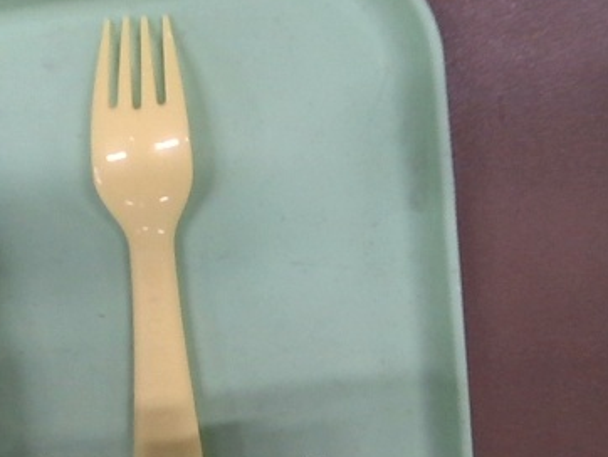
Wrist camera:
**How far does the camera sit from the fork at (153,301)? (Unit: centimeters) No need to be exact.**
17 centimeters

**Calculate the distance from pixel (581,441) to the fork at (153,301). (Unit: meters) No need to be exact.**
0.13 meters

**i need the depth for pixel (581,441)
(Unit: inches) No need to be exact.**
8 inches

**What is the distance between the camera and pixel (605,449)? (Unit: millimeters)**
201 millimeters

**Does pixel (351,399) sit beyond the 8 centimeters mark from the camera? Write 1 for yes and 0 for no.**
1

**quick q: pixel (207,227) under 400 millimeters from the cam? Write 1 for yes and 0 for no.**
1

